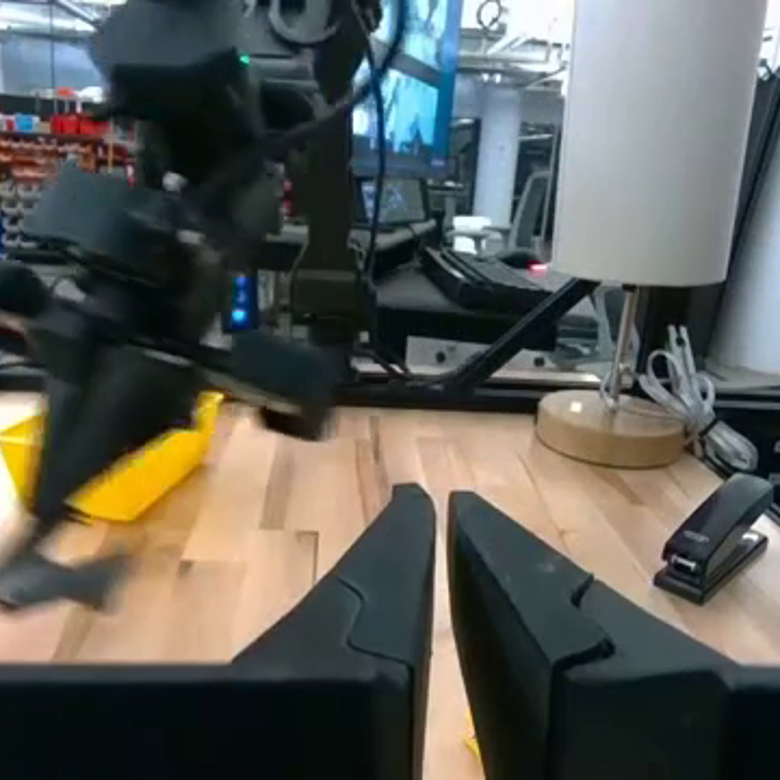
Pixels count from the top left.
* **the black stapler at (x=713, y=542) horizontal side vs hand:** Right.
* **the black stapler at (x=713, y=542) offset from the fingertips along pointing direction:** 27.5 cm.
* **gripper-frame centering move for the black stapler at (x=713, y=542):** Right 19.5 cm, down 17.4 cm.
